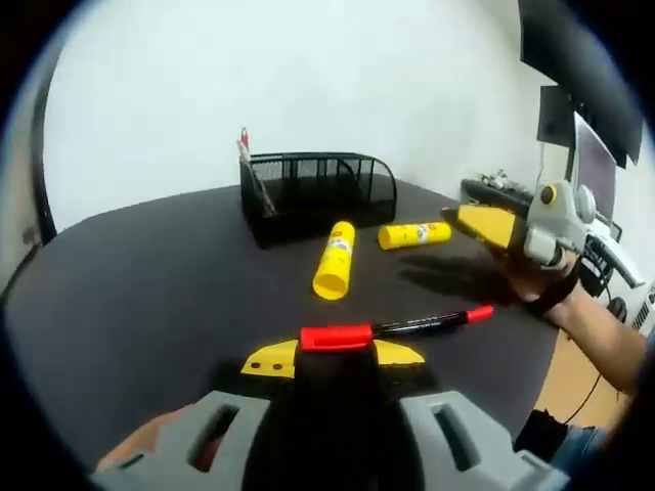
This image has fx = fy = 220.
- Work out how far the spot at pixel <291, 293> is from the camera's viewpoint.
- 19.3 cm.
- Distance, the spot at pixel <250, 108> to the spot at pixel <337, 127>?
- 28.6 cm.
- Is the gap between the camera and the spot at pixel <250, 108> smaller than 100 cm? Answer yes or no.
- Yes.
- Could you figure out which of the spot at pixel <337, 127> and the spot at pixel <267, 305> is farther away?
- The spot at pixel <337, 127>.
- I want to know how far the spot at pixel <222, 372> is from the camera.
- 11.2 cm.
